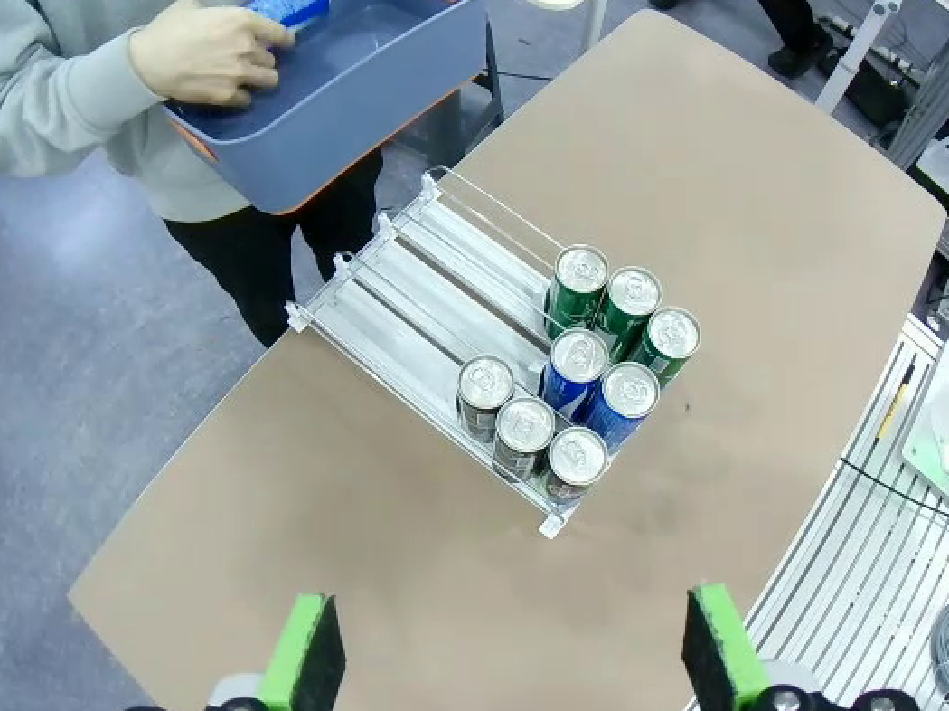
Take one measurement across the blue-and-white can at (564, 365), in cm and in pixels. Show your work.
True size ~ 4.4 cm
Opposite edges: (550, 356), (592, 384)
Apparent size = sqrt((592 - 550)**2 + (384 - 356)**2) = 50 px
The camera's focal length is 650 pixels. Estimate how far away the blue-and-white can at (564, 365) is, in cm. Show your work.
Depth = focal length * true size / apparent size = 650 * 4.4 / 50 = 57.2 cm
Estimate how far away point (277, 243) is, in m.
0.955
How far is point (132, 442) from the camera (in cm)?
152.2
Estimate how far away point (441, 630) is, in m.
0.621
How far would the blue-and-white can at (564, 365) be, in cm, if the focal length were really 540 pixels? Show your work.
Depth = focal length * true size / apparent size = 540 * 4.4 / 50 = 47.5 cm
